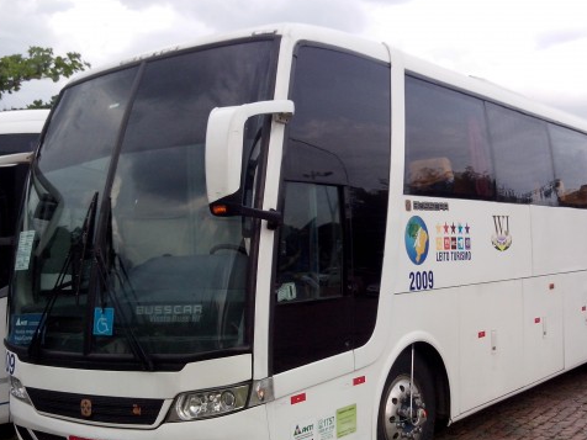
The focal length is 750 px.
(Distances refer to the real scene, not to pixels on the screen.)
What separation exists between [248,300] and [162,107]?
1.52 m

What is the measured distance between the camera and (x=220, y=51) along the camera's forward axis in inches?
201

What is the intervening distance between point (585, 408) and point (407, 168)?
171 inches

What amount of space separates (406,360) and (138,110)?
2.79m

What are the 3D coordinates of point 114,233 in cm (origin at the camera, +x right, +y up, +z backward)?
(-115, -9, -482)

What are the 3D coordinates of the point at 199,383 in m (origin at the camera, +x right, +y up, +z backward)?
(-0.55, -0.96, -4.37)

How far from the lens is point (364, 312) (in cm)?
535

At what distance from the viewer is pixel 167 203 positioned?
476 cm

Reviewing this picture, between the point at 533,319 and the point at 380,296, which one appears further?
the point at 533,319

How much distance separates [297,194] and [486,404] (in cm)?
331

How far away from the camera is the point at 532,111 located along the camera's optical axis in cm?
866

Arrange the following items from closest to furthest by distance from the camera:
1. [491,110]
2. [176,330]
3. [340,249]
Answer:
1. [176,330]
2. [340,249]
3. [491,110]

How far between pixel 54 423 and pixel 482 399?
3.87 metres

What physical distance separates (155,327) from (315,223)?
129 cm

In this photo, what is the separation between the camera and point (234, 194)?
4.42m

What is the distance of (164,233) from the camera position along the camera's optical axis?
4688mm

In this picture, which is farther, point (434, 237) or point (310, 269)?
point (434, 237)

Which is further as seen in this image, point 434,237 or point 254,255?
point 434,237

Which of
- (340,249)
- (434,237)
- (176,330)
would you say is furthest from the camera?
(434,237)

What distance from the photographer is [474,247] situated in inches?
271

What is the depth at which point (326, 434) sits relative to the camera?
4.91 meters

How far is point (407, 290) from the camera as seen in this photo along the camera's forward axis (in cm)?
587

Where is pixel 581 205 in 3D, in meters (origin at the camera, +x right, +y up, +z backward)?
(3.69, 0.19, -9.47)
